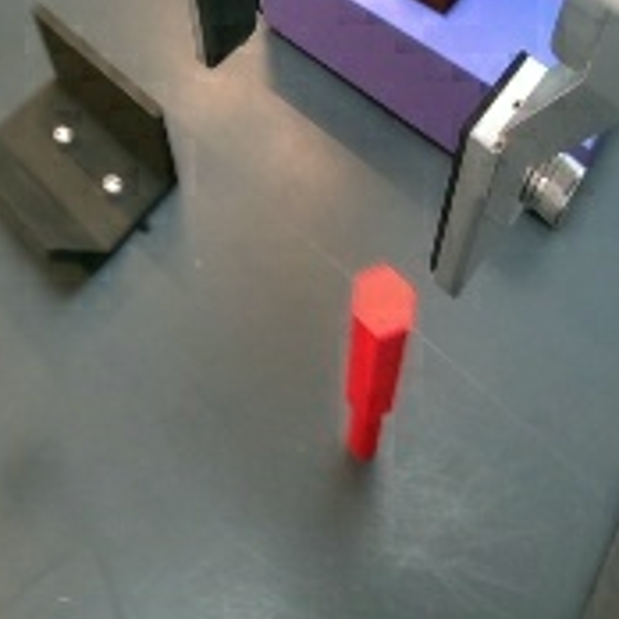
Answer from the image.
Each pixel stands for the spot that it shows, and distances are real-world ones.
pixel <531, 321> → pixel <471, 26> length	0.13 m.
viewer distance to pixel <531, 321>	0.30 m.
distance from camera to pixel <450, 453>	0.28 m.
